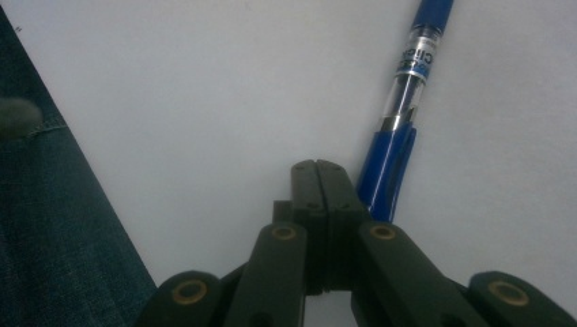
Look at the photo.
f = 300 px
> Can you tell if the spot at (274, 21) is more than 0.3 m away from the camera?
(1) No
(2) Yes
(1)
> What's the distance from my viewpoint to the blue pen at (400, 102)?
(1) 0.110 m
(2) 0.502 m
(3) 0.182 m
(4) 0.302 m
(1)
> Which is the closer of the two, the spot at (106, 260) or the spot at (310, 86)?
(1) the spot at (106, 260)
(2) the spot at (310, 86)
(2)
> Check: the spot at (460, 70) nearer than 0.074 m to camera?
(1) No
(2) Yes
(1)
